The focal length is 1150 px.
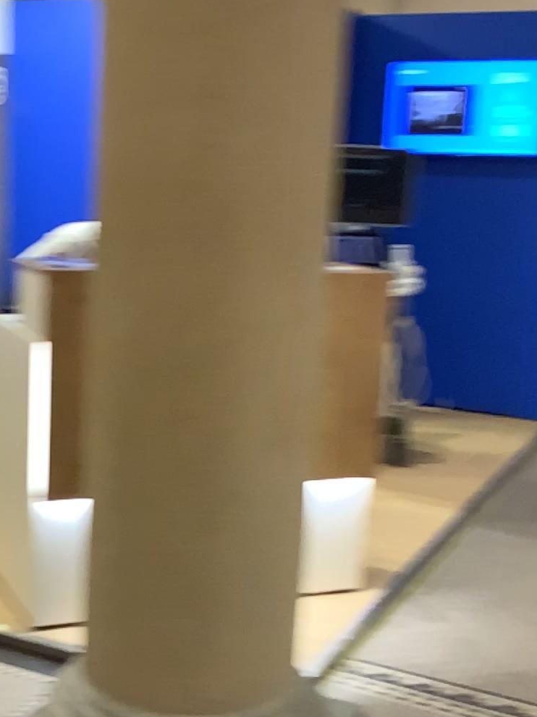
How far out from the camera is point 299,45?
235 centimetres

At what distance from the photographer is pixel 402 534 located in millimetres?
4254

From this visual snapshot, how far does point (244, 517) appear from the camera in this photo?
98.1 inches

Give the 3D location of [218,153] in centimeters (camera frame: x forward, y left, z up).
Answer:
(234, 10, 41)

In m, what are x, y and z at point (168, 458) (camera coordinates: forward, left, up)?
(2.46, 0.21, -0.21)

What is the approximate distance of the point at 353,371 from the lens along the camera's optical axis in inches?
149

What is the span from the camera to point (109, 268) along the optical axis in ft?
8.16

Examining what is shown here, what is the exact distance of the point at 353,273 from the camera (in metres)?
3.73

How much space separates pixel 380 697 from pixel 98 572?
1146 millimetres

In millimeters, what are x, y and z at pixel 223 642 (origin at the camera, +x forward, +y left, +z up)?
(2522, 99, -627)

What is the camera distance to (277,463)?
8.28 feet

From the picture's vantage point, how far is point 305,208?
2.44 m

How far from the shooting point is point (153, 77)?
236 cm
